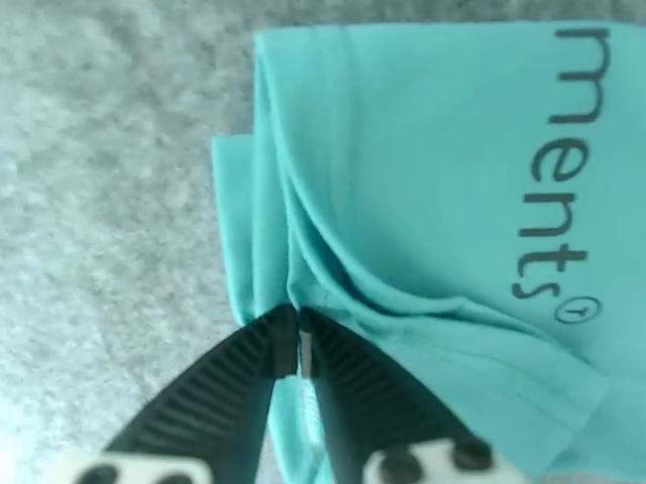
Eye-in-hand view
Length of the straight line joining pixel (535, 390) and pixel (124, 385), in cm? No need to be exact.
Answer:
14 cm
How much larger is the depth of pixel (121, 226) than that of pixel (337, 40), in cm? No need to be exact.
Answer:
4 cm
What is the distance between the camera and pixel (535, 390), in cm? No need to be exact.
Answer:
13 cm
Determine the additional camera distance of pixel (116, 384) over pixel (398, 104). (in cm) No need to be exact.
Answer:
6 cm
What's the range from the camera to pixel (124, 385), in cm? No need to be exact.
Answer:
17 cm
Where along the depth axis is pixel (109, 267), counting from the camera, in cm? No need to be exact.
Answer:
14 cm
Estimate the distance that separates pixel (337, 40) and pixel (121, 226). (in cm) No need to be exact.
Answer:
8 cm
